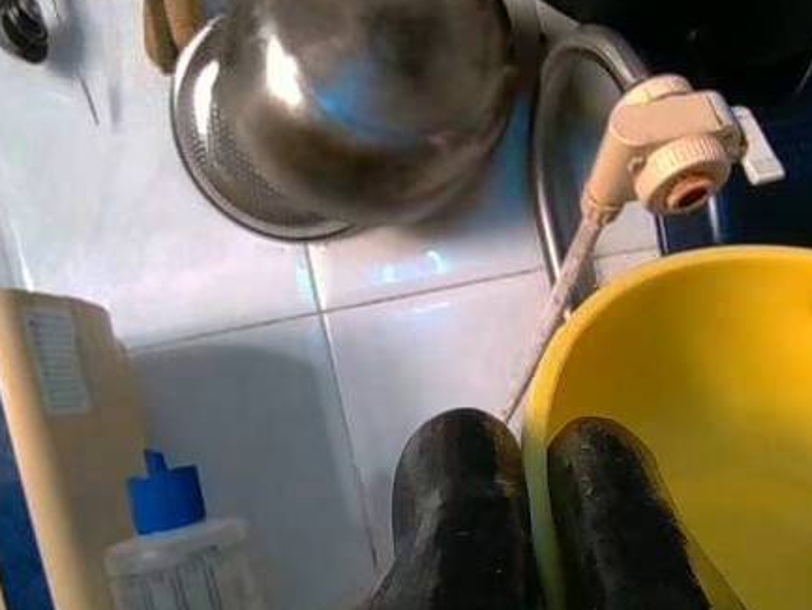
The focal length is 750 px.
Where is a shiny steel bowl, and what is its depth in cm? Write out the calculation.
Position in the image: (366, 83)
Edges: (214, 91), (512, 91)
Apparent size = 512 − 214 = 298 px
True size ≈ 17.2 cm
Distance = focal length × true size / apparent size = 750 × 17.2 / 298 = 43.3 cm
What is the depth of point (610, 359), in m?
0.147
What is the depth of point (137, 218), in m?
0.503
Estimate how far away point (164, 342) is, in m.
0.506
